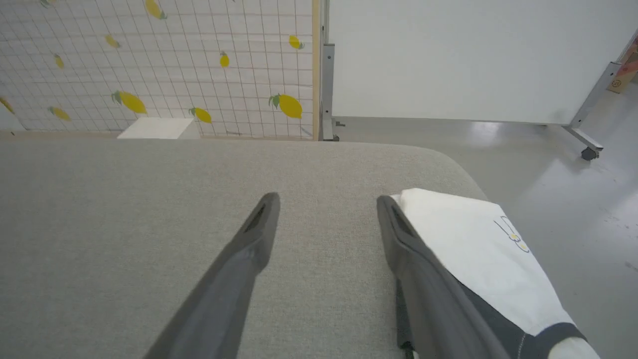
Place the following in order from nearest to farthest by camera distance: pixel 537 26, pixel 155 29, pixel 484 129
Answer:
pixel 155 29
pixel 537 26
pixel 484 129

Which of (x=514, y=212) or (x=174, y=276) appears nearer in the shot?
(x=174, y=276)

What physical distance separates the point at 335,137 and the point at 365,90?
9.13 inches

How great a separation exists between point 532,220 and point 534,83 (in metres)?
0.599

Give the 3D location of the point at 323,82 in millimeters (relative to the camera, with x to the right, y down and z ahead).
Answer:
(20, -384, 960)

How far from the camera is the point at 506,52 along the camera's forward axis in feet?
2.933

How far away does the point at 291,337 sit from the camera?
0.661ft

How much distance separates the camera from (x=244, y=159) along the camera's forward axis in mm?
389

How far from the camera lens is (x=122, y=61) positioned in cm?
80.8

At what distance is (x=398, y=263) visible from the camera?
0.274 ft

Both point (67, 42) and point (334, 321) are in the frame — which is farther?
point (67, 42)

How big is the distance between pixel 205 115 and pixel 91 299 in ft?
2.731

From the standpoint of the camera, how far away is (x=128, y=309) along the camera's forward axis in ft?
0.703

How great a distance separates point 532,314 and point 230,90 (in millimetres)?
937

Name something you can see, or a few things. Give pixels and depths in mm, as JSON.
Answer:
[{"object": "wheeled stand", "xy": [448, 60], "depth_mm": 924}, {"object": "garment", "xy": [469, 240], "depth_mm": 250}]

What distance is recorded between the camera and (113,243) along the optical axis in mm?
262

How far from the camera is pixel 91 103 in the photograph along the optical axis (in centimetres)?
92.0

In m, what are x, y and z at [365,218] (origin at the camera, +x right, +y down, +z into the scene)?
(0.057, 0.048, 0.298)
